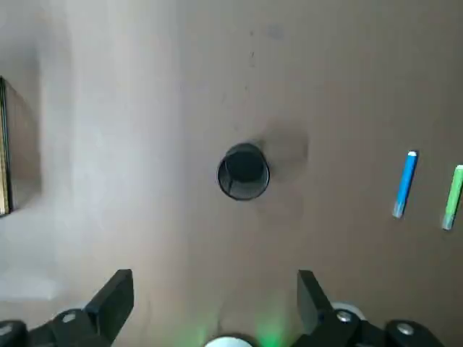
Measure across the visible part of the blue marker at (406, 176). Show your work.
True size ≈ 13.7 cm
Edge pixels: (396, 217), (413, 151)
Size in the image = √((413 - 396)² + (217 - 151)²) = 68 px
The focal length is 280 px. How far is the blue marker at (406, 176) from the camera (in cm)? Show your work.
Depth = focal length · true size / size in the image = 280 · 13.7 / 68 = 56.4 cm
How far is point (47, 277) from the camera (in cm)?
67.3
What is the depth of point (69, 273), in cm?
66.5
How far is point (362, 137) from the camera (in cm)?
53.6
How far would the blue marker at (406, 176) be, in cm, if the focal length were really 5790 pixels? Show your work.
Depth = focal length · true size / size in the image = 5790 · 13.7 / 68 = 1166.5 cm
